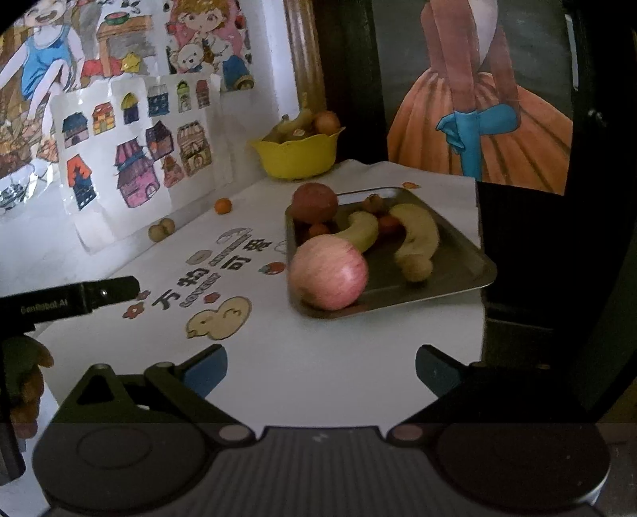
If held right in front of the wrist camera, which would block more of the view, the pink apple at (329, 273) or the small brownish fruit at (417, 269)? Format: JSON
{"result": "the pink apple"}
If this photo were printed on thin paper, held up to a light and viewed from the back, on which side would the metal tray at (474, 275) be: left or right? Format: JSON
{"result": "left"}
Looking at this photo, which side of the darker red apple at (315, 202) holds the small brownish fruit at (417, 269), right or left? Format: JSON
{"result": "right"}
